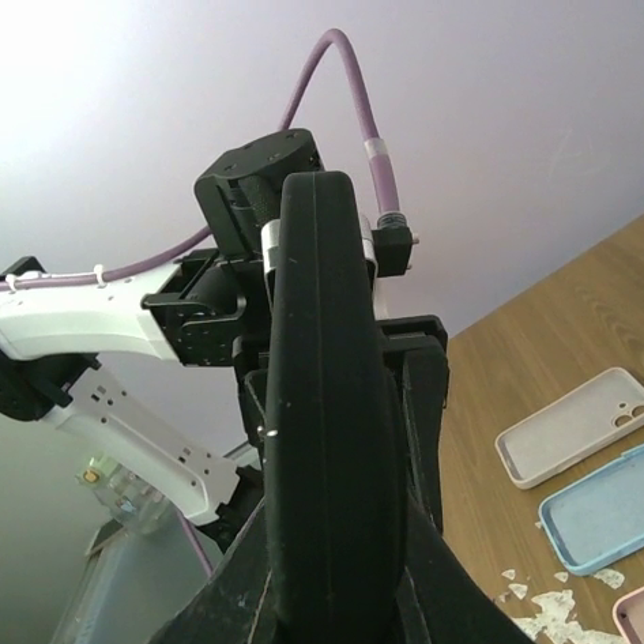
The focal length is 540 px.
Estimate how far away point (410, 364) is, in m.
0.23
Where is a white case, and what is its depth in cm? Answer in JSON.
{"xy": [612, 405], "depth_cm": 51.4}
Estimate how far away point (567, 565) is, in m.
0.42
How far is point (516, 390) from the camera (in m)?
0.62
